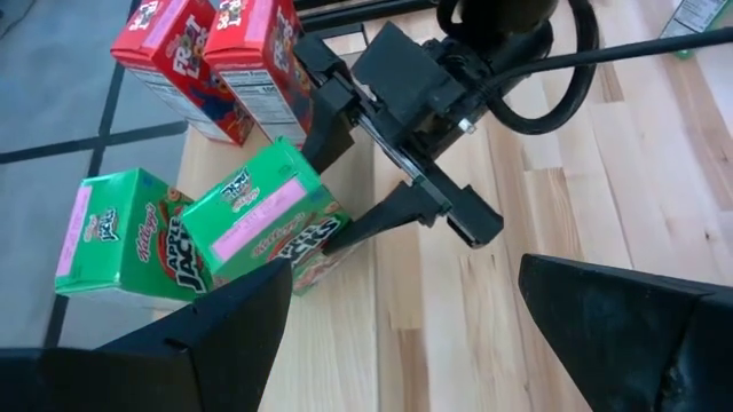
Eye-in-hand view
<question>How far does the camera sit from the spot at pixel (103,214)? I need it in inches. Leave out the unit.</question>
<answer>8.5</answer>
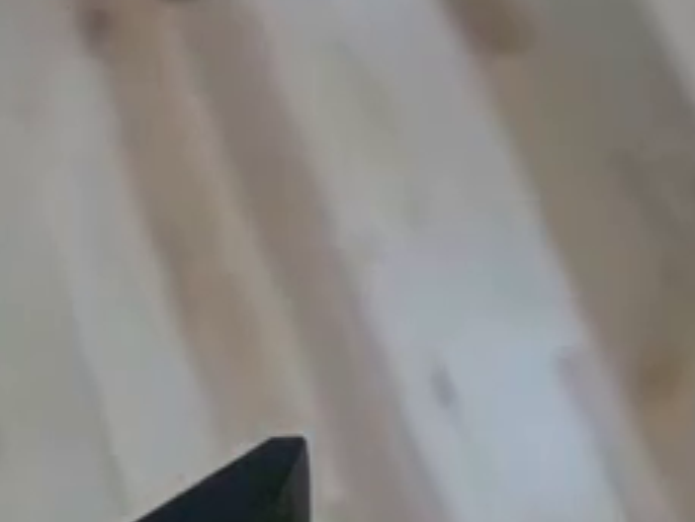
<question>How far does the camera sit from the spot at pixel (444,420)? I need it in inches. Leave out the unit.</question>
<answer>17.2</answer>
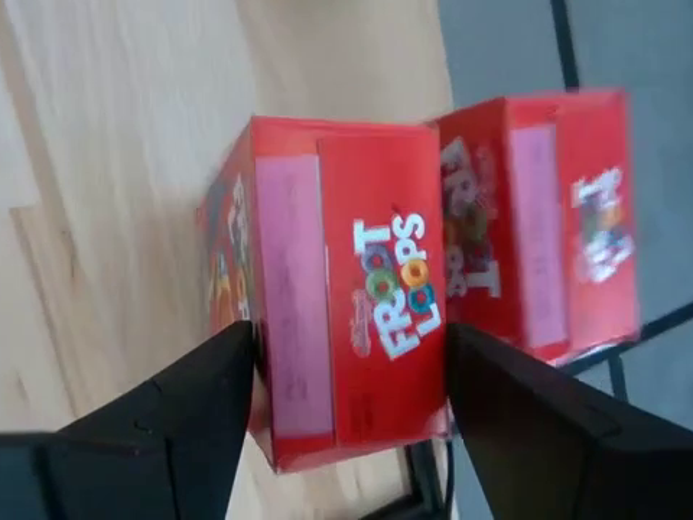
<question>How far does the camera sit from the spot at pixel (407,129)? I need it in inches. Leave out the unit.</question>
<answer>3.9</answer>
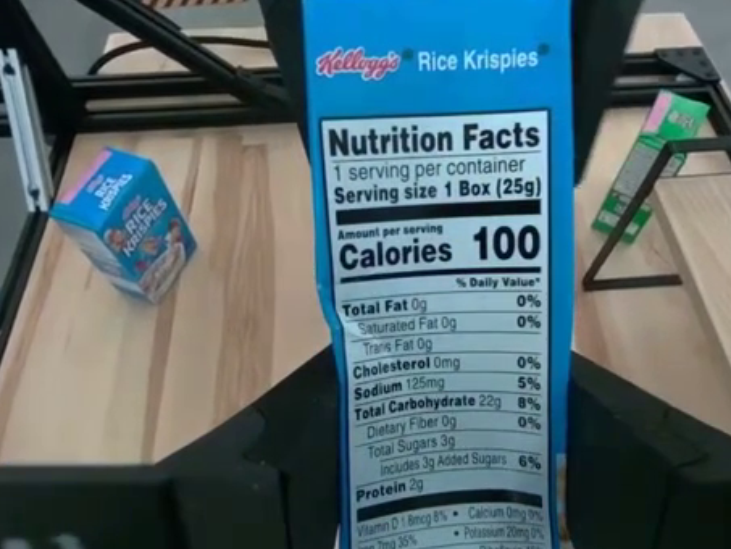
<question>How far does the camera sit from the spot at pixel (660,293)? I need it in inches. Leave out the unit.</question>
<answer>18.6</answer>
